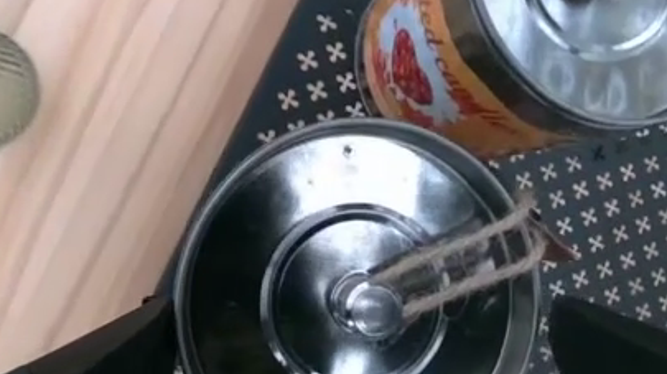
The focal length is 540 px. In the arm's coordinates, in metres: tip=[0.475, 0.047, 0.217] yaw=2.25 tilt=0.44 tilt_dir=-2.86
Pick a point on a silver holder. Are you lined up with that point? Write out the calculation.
Silver holder: pixel (358, 302)
Spot straight below the gripper: (371, 325)
Offset right in the picture ≈ -0.003 m
Offset up in the picture ≈ 0.005 m
Picture right, in the arm's axes = (cos(yaw), sin(yaw)) = (cos(2.25), sin(2.25)) = (-0.628, 0.778)
Picture up, in the arm's axes = (-sin(yaw), cos(yaw)) = (-0.778, -0.628)
Move = offset right × picture right + offset up × picture up = -0.003 × (-0.628, 0.778) + 0.005 × (-0.778, -0.628) = (-0.002, -0.005) m
Goal = tip + move = (0.475, 0.047) + (-0.002, -0.005) = (0.473, 0.042) m
Length of the move = √((-0.002)² + (-0.005)²) = 0.005 m
Lined up (within 0.02 m)? 0.005 < 0.02, so yes
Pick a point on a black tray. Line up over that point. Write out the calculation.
Black tray: pixel (648, 213)
Spot straight below the gripper: (371, 325)
Offset right in the picture ≈ 0.142 m
Offset up in the picture ≈ 0.032 m
Picture right, in the arm's axes = (cos(yaw), sin(yaw)) = (cos(2.25), sin(2.25)) = (-0.628, 0.778)
Picture up, in the arm's axes = (-sin(yaw), cos(yaw)) = (-0.778, -0.628)
Move = offset right × picture right + offset up × picture up = 0.142 × (-0.628, 0.778) + 0.032 × (-0.778, -0.628) = (-0.114, 0.090) m
Goal = tip + move = (0.475, 0.047) + (-0.114, 0.090) = (0.361, 0.137) m
Length of the move = √((-0.114)² + 0.090²) = 0.145 m
Lined up before moving (within 0.02 m)? 0.145 ≥ 0.02, so no
